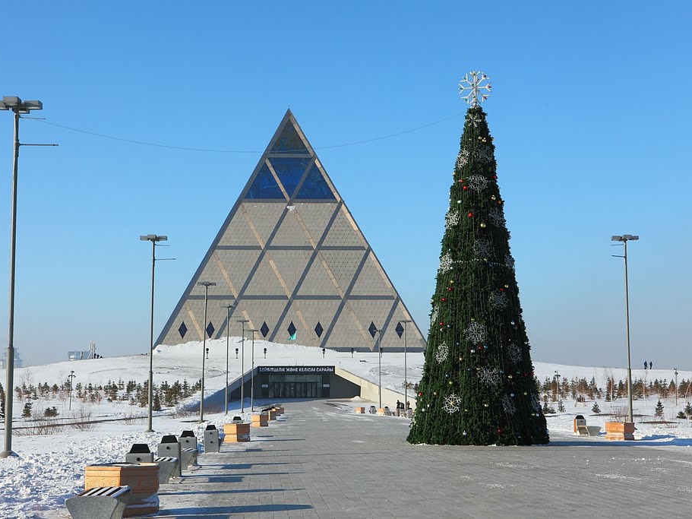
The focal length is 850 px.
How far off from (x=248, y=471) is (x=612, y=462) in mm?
7292

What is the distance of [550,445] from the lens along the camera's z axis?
73.1ft

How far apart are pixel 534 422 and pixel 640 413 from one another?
82.3 ft

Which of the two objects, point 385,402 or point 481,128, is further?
point 385,402

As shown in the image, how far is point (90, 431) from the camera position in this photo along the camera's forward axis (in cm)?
3204

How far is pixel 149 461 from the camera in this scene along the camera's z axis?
1289cm

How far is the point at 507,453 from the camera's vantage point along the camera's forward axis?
1950 cm

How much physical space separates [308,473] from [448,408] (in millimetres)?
6898

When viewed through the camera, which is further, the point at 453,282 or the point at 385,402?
the point at 385,402

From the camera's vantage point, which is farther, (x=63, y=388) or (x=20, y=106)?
(x=63, y=388)

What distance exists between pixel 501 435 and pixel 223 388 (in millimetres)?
47902

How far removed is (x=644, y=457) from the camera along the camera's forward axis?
61.4 feet

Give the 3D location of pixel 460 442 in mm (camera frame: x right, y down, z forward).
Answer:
(2900, 4629, 21669)

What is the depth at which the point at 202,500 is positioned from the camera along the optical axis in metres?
11.9

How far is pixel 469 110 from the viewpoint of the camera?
23.6 m

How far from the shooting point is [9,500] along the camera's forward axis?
455 inches

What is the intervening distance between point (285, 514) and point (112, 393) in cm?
5218

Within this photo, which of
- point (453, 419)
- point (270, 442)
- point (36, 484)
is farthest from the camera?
point (270, 442)

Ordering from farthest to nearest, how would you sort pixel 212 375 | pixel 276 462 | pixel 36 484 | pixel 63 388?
pixel 212 375, pixel 63 388, pixel 276 462, pixel 36 484

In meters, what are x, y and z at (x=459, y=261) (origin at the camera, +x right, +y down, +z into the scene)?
(2.99, 0.06, 22.67)

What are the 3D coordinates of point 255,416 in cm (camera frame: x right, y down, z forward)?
(-390, 675, 3681)

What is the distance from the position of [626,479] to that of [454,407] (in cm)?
798

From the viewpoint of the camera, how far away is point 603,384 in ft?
257
